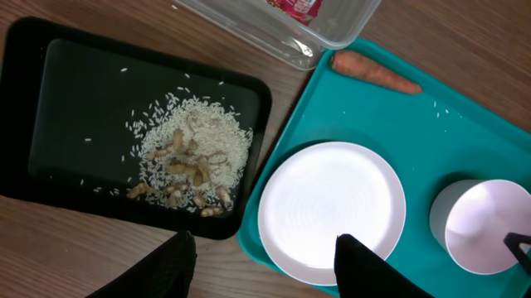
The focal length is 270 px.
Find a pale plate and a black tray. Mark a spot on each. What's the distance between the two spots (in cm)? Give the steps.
Pale plate: at (333, 210), depth ≈ 34.7 cm
Black tray: at (75, 108), depth ≈ 30.9 cm
Difference across the image ≈ 33.2 cm
Depth difference = 34.7 - 30.9 = 3.8 cm
Distance = √(difference across the image² + depth difference²) = √(33.2² + 3.8²) = 33.4 cm
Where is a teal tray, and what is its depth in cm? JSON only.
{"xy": [465, 141], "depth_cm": 35.5}
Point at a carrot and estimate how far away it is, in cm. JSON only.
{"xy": [374, 74], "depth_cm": 30.9}
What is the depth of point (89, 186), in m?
0.322
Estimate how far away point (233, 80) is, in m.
0.316
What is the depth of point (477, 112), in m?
0.341
